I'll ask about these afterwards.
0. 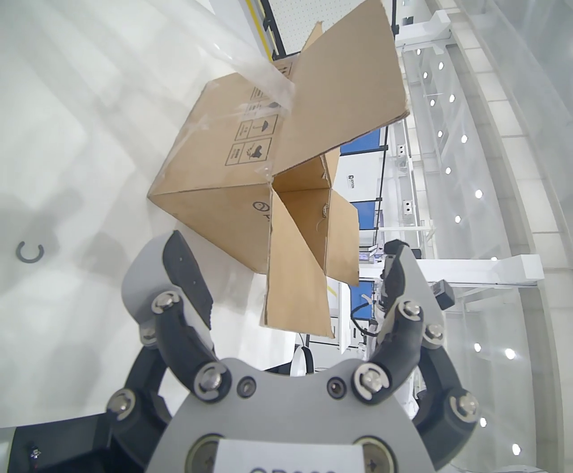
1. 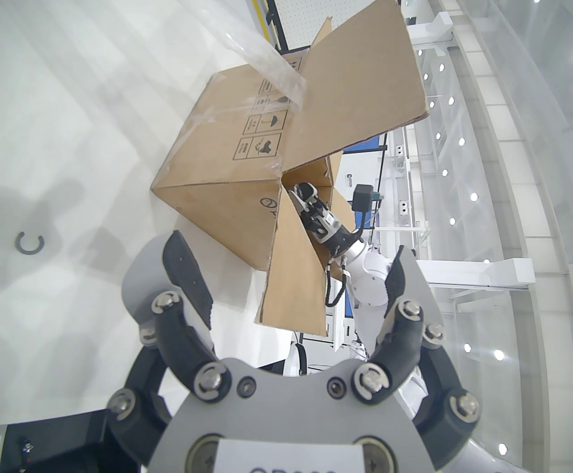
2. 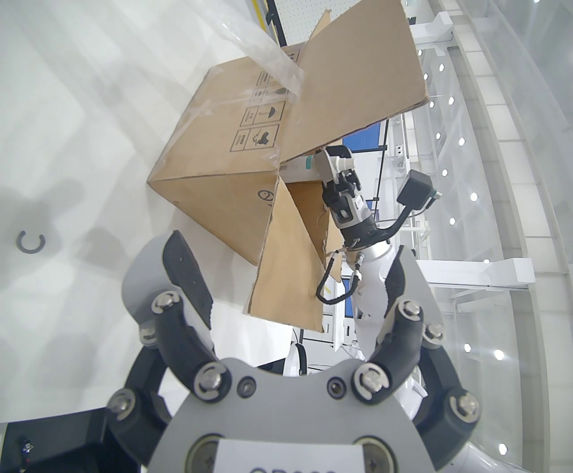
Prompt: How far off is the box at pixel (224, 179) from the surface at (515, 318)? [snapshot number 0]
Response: about 6.88 m

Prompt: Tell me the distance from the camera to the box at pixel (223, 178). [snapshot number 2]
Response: about 0.21 m

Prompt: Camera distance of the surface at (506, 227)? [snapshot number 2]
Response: about 4.71 m

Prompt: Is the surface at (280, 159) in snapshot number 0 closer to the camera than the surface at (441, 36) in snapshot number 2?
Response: yes

